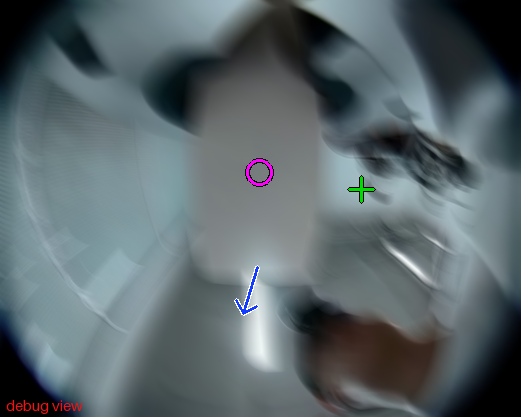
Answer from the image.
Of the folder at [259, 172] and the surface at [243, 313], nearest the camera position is the folder at [259, 172].
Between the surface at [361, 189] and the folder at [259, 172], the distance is 3.85 m.
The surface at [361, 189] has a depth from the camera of 2.73 m.
